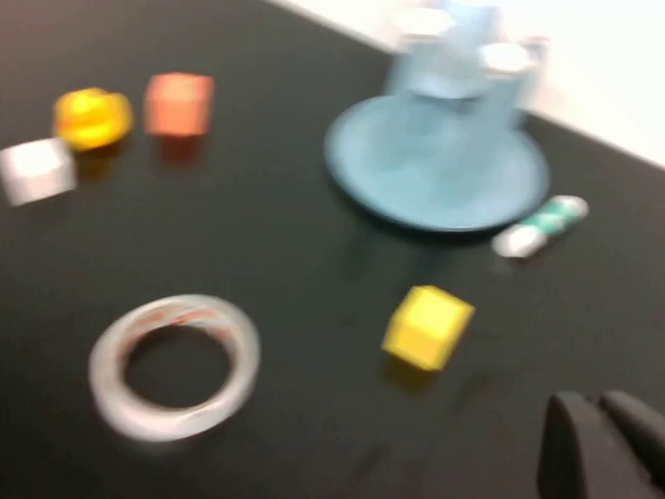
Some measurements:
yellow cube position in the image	(426, 327)
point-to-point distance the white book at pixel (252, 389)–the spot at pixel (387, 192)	white book not visible
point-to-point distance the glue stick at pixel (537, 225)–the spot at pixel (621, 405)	426 millimeters
